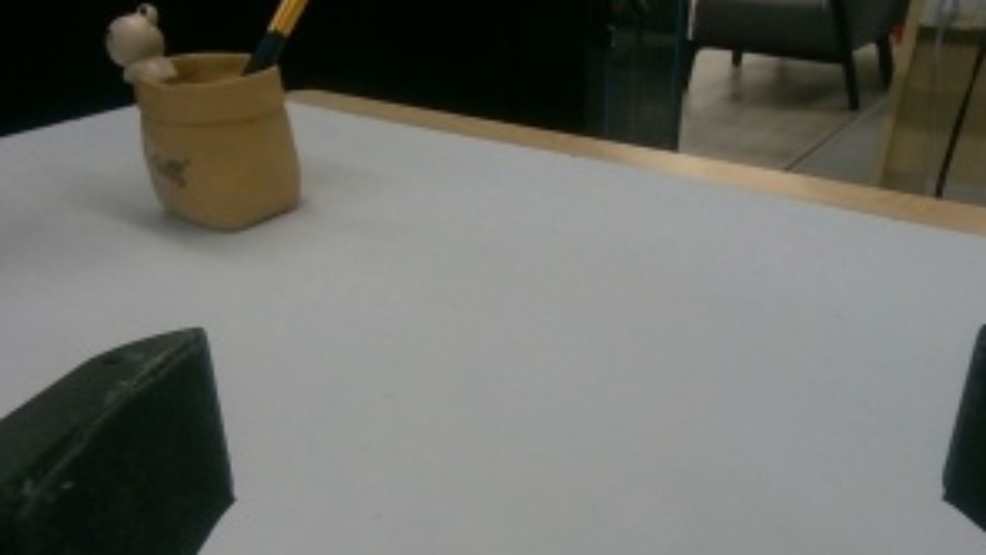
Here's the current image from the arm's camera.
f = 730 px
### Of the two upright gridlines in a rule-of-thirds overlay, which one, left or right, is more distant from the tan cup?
right

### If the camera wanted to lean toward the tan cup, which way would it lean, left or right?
left

